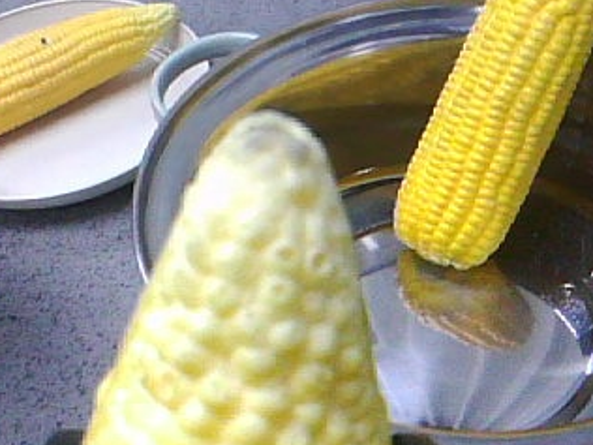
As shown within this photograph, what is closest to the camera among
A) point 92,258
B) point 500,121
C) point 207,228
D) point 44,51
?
point 207,228

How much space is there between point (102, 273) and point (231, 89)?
0.159 metres

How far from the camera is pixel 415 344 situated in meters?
0.412

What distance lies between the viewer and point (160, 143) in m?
0.365

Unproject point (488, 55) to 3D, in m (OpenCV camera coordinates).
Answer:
(0.075, -0.066, 0.376)

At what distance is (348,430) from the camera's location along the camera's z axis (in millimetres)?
96

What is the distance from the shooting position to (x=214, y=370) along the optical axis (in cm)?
9.2

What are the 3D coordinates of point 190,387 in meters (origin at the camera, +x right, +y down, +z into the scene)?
(-0.011, 0.017, 0.094)

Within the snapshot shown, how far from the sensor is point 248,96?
0.396 meters

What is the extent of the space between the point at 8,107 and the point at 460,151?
0.297 metres

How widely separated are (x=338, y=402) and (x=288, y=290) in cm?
1.4

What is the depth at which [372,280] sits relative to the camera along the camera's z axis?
1.433 ft

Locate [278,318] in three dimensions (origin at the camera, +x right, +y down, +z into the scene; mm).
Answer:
(-2, 9, 90)

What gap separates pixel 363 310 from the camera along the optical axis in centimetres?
9.9

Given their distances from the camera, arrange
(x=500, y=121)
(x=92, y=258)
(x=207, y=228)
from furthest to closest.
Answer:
(x=92, y=258) → (x=500, y=121) → (x=207, y=228)

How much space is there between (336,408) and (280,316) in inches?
0.49

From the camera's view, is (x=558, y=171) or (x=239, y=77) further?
(x=558, y=171)

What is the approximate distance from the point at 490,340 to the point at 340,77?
0.134 m

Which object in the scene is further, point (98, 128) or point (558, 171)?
point (98, 128)

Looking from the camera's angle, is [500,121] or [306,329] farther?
[500,121]

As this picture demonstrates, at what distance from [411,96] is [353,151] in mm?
36

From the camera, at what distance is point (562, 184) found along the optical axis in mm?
442

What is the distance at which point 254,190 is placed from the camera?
8.9 centimetres
